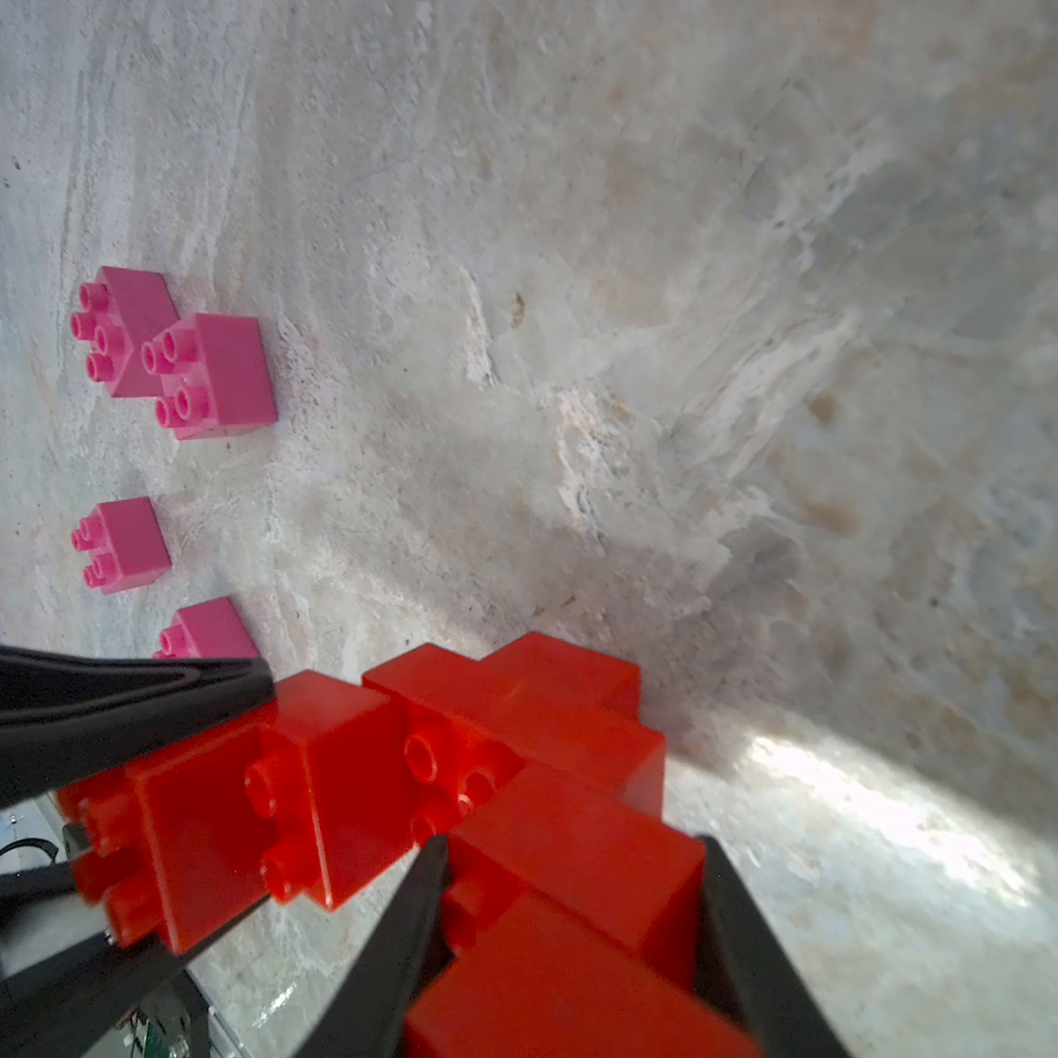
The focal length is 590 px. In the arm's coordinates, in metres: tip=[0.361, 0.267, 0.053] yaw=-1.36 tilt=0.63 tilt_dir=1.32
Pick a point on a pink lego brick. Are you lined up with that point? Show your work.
Pink lego brick: at (126, 314)
Spot straight below the gripper: (693, 751)
Offset right in the picture ≈ -0.209 m
Offset up in the picture ≈ 0.095 m
Picture right, in the arm's axes = (cos(yaw), sin(yaw)) = (cos(-1.36), sin(-1.36)) = (0.209, -0.978)
Picture up, in the arm's axes = (-sin(yaw), cos(yaw)) = (0.978, 0.209)
Move = offset right * picture right + offset up * picture up = -0.209 * (0.209, -0.978) + 0.095 * (0.978, 0.209) = (0.049, 0.224) m
New position = tip + move = (0.361, 0.267) + (0.049, 0.224) = (0.410, 0.491) m
Length of the move = sqrt(0.049^2 + 0.224^2) = 0.229 m
Lined up (within 0.02 m)? 0.229 >= 0.02, so no
